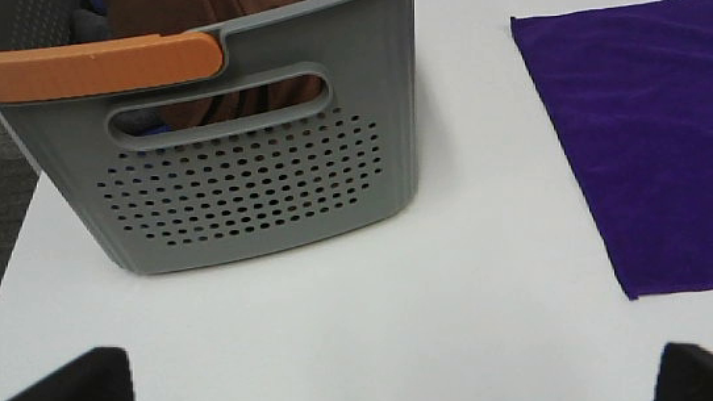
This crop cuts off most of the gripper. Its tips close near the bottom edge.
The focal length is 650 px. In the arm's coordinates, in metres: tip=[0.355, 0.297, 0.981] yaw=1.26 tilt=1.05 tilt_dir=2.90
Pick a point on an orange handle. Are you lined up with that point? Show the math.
Orange handle: pixel (96, 66)
Spot straight below the gripper: below the image
Offset right in the image ≈ -0.148 m
Offset up in the image ≈ 0.200 m
Image right, in the arm's axes = (cos(yaw), sin(yaw)) = (cos(1.26), sin(1.26)) = (0.306, 0.952)
Image up, in the arm's axes = (-sin(yaw), cos(yaw)) = (-0.952, 0.306)
Move = offset right × image right + offset up × image up = -0.148 × (0.306, 0.952) + 0.200 × (-0.952, 0.306) = (-0.236, -0.080) m
Goal = tip + move = (0.355, 0.297) + (-0.236, -0.080) = (0.119, 0.217) m
Distance to move = √((-0.236)² + (-0.080)²) = 0.249 m
Lined up (within 0.02 m)? 0.249 ≥ 0.02, so no
